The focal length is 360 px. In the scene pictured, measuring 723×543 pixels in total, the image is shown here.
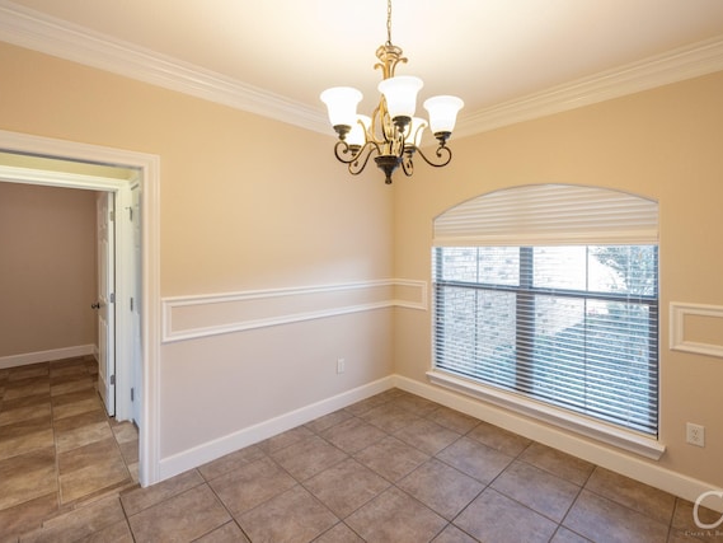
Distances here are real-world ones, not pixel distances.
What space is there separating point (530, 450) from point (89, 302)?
569 cm

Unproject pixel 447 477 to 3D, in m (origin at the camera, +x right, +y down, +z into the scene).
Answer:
(0.56, 1.34, 2.32)

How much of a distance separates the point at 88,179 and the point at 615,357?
13.4ft

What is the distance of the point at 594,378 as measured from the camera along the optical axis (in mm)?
2470

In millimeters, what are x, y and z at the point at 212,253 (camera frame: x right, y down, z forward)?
(-1017, -122, 2520)

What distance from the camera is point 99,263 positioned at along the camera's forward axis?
379cm

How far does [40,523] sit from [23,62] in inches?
94.4

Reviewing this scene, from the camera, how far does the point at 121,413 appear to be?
3.23 m

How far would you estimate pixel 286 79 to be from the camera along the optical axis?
2.44 metres

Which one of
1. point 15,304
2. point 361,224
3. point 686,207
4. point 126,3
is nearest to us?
point 126,3

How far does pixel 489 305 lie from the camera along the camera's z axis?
3071mm

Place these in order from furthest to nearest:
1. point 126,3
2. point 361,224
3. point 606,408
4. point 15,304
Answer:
point 15,304, point 361,224, point 606,408, point 126,3

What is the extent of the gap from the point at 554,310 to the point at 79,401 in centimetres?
441

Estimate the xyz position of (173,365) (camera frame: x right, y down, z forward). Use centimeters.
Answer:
(-122, 61, 239)

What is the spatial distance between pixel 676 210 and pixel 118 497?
12.2ft

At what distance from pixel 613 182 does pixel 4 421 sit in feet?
16.8

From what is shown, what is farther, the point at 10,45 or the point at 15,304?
the point at 15,304

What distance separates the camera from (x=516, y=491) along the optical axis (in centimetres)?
216

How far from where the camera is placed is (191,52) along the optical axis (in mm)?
2146

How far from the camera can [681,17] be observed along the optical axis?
5.58 ft

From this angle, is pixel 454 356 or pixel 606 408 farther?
pixel 454 356

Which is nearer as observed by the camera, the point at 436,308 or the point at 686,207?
the point at 686,207

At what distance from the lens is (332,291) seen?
323 cm
